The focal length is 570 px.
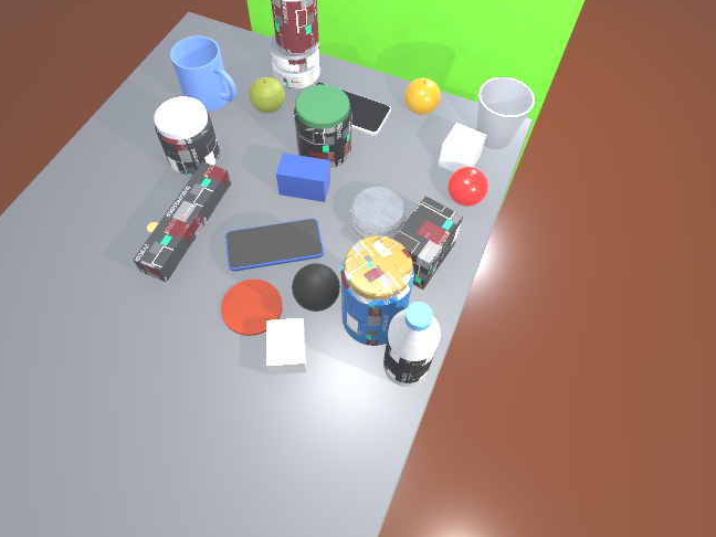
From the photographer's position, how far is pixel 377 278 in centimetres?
66.5

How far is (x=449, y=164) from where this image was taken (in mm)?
926

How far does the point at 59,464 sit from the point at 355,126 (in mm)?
658

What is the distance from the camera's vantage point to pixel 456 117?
99.6cm

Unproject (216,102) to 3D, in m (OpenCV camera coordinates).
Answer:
(-0.246, -0.289, 0.981)

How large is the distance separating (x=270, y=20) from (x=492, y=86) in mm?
677

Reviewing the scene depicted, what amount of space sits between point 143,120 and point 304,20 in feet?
1.08

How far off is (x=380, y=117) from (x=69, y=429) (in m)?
0.67

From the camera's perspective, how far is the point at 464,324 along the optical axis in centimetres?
146.0

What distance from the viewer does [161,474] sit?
70.4 cm

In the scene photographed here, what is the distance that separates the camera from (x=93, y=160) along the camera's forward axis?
3.070 feet

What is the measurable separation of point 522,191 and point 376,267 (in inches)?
44.03

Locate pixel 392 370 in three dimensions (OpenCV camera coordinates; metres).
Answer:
(0.045, 0.129, 0.731)

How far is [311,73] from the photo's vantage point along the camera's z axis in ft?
3.28

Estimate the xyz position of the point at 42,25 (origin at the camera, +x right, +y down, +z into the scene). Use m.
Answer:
(-1.111, -0.855, 1.982)

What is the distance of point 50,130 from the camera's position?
174.8 centimetres

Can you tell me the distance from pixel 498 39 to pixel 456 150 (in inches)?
15.74

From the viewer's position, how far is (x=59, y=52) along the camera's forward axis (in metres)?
1.92
